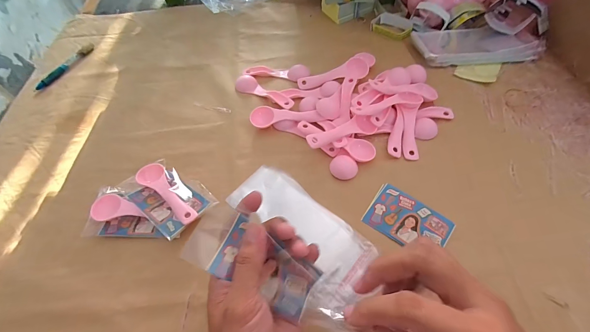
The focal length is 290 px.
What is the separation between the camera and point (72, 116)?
1.496 feet

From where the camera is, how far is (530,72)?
45.3 centimetres

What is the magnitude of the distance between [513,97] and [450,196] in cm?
21.1

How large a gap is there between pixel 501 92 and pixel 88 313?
612 millimetres

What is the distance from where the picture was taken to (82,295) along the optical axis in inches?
12.28

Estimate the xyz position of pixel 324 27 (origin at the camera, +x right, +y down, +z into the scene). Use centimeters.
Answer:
(5.9, -27.3, 56.2)

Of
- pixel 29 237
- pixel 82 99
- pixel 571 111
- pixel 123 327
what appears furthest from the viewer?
pixel 82 99

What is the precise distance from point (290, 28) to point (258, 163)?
1.065 feet

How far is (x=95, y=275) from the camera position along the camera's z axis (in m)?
0.32

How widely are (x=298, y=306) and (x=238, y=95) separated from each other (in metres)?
0.33

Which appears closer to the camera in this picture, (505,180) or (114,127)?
(505,180)

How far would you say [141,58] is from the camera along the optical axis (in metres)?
0.53

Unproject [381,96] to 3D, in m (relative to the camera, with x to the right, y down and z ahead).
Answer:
(0.124, -0.099, 0.409)

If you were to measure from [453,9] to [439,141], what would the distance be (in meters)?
0.27

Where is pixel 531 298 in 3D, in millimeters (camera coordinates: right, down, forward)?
(239, 134, 288)

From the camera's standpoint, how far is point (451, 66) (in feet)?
1.55

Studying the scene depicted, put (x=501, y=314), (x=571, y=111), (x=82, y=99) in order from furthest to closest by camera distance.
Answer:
(x=82, y=99) > (x=571, y=111) > (x=501, y=314)

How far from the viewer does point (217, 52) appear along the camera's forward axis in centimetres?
52.4

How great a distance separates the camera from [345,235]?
0.33 m

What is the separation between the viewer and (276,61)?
20.01 inches

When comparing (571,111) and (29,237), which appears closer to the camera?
(29,237)

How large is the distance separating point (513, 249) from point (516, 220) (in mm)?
35

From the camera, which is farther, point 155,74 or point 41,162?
point 155,74
